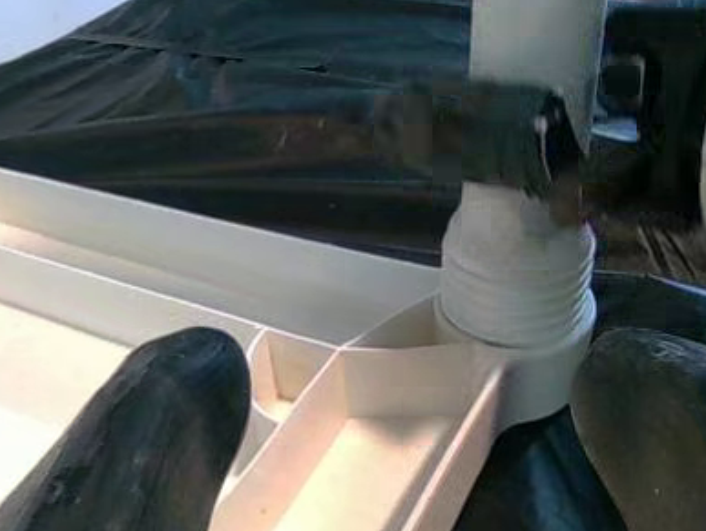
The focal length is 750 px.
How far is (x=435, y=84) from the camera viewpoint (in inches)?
8.26

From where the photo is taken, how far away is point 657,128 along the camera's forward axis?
19.1cm

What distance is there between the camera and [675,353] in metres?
0.084

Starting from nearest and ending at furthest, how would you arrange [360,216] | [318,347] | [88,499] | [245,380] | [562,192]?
[88,499] < [245,380] < [562,192] < [318,347] < [360,216]

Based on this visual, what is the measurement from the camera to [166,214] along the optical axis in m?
0.323

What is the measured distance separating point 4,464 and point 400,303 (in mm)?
153

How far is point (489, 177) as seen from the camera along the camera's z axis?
0.205 meters

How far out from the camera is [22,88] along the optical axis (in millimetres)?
541

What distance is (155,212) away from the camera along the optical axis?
326 mm

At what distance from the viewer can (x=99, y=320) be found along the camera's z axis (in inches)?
11.90

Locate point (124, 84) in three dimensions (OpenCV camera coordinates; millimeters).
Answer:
(-163, -129, 538)

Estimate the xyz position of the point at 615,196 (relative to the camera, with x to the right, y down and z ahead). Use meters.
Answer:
(0.070, -0.019, 0.201)

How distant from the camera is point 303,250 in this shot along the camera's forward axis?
0.297m

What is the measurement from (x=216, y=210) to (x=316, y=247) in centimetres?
11.4

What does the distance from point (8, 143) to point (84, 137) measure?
0.144 ft

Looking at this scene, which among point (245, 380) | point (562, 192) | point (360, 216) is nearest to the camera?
point (245, 380)

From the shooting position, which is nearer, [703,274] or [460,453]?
[460,453]

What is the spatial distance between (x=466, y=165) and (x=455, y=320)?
0.221 ft

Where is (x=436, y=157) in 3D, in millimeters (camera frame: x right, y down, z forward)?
(23, -30, 210)

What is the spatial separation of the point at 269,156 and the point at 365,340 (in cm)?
19.9

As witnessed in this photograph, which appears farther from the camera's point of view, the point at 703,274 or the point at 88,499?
the point at 703,274

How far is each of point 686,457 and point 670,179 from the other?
0.436 ft
